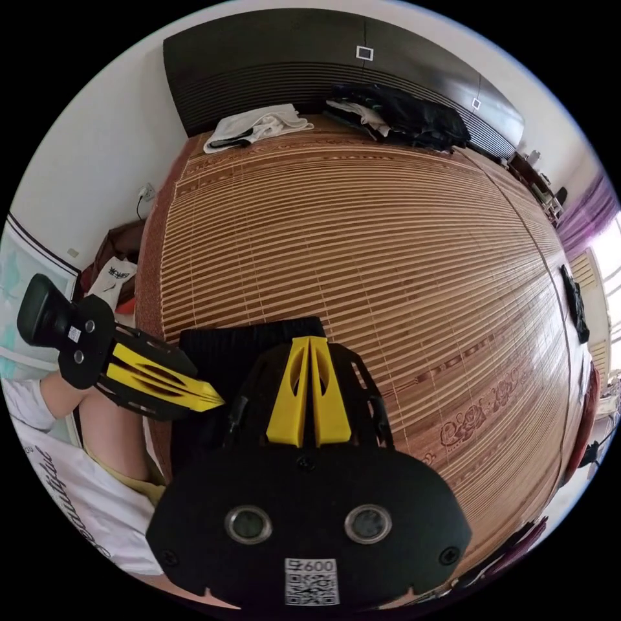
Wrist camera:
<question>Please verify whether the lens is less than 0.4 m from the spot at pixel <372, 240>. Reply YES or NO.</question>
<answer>YES.</answer>
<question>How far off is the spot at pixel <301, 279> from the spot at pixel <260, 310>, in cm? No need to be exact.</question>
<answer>Approximately 6 cm.</answer>
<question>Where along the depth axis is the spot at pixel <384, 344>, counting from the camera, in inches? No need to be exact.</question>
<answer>Approximately 8 in.</answer>
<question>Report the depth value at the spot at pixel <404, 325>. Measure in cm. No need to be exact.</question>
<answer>Approximately 22 cm.</answer>
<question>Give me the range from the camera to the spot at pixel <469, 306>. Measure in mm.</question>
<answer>Approximately 227 mm.</answer>
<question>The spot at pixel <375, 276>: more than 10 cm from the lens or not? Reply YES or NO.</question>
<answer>YES.</answer>
